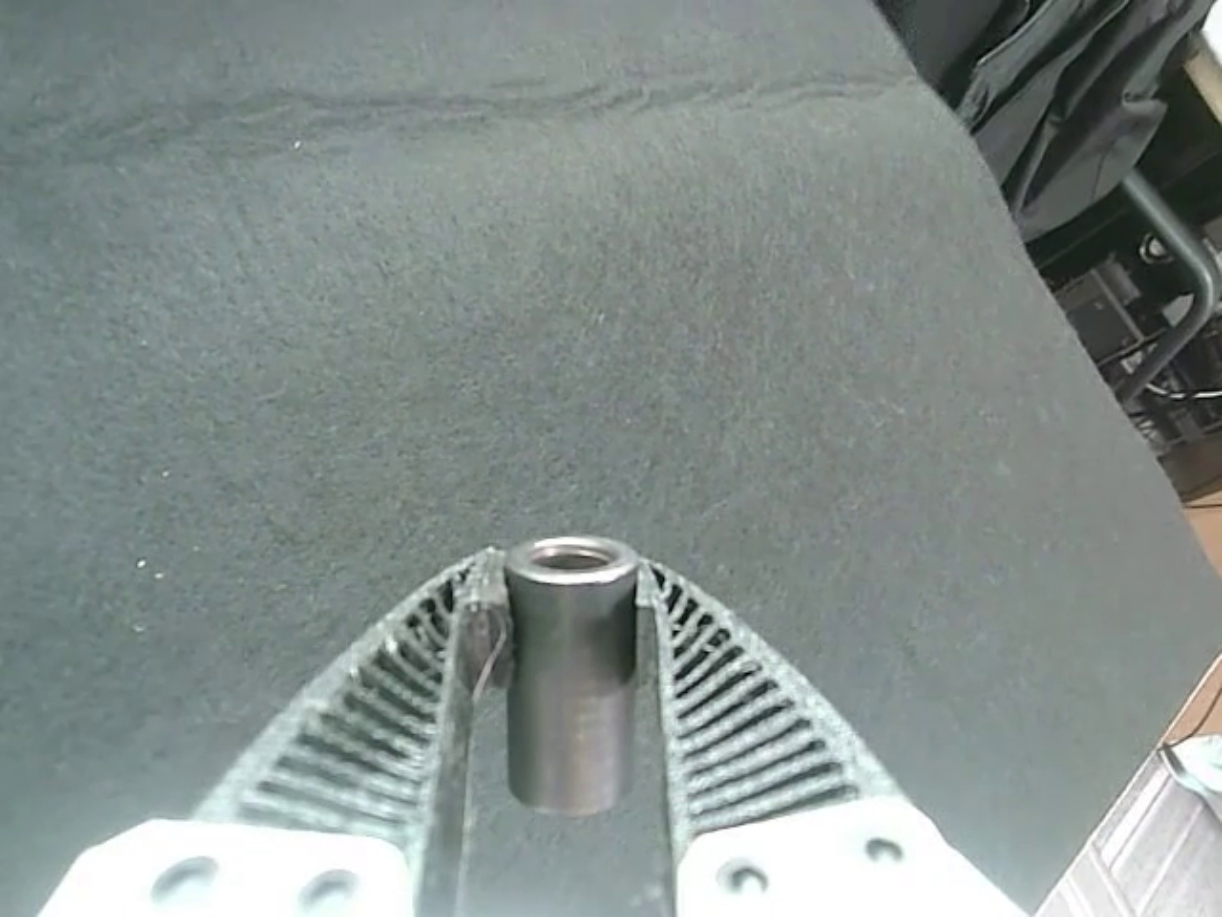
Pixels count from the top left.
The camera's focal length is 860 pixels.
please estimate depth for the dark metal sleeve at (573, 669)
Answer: The depth is 12.5 cm.
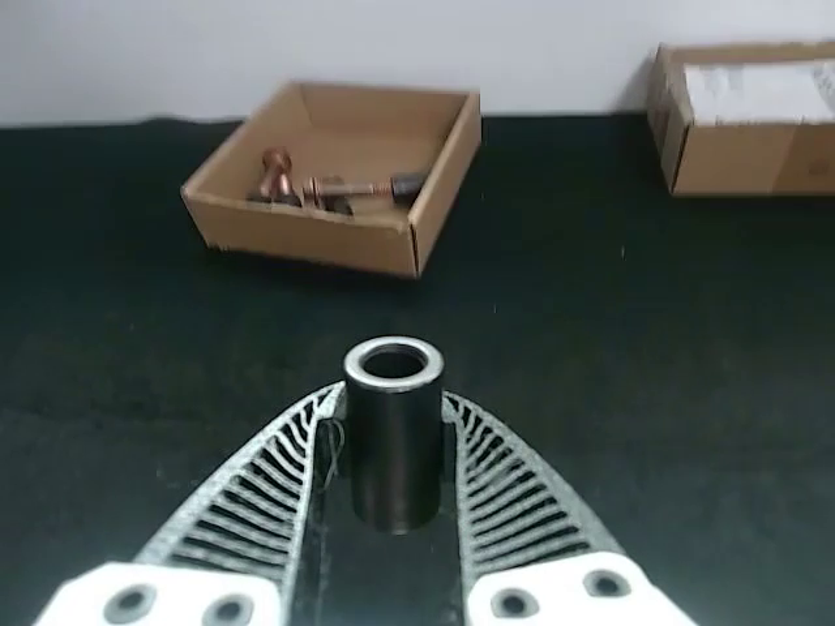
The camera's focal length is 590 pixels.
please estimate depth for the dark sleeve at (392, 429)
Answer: The depth is 11.4 cm.
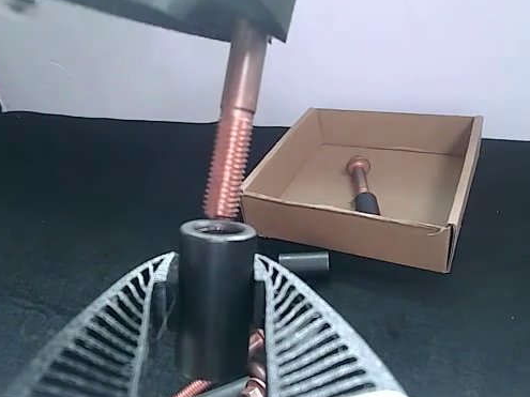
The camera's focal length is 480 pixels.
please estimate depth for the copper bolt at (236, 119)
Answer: The depth is 11.9 cm.
